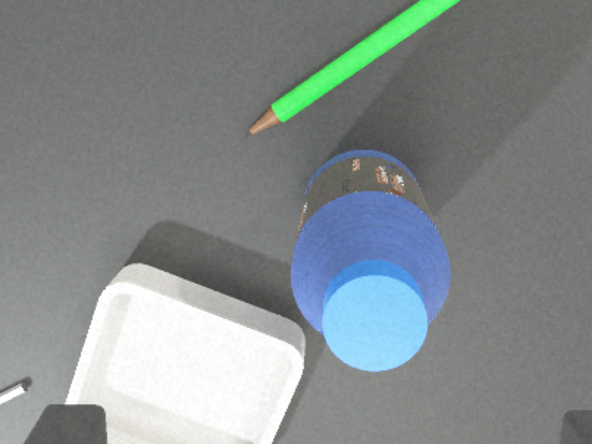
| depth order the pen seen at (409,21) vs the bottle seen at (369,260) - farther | pen |
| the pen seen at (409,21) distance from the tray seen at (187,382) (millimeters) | 196 |
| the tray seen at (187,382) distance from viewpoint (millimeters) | 357 |
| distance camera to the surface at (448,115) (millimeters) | 317 |
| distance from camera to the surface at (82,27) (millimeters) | 315 |
